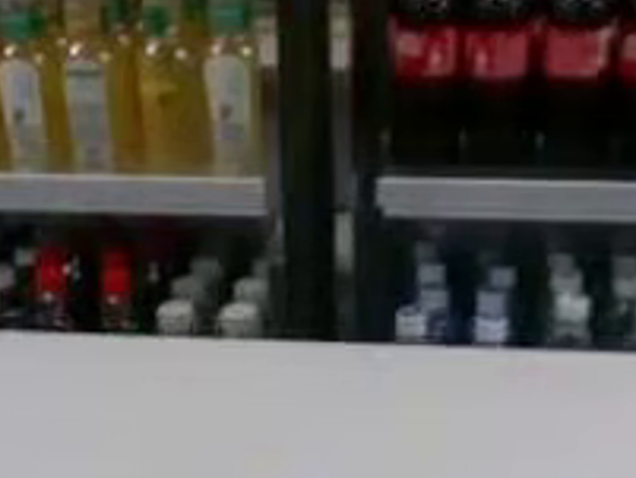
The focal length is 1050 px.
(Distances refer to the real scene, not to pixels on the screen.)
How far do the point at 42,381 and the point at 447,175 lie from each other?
57.8 centimetres

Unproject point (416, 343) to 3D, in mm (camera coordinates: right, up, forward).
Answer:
(102, -109, 1081)

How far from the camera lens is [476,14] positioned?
0.987m

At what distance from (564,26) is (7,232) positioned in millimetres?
743

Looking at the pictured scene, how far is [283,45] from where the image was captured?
2.986 feet

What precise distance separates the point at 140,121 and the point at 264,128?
189mm

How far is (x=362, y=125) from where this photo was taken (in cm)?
101.1

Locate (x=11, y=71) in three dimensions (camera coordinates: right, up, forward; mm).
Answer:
(-303, 164, 1069)

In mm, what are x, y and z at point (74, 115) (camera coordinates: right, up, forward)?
(-242, 121, 1073)

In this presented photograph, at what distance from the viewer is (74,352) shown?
0.543 m

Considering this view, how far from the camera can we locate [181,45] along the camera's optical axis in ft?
3.435

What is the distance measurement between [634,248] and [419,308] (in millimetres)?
281

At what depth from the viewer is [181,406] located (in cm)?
48.7

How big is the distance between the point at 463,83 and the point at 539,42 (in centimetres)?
8.0

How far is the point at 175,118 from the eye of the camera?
1.067 metres

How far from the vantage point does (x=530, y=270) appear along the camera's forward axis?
3.899 ft

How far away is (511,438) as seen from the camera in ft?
1.492

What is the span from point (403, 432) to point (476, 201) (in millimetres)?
569
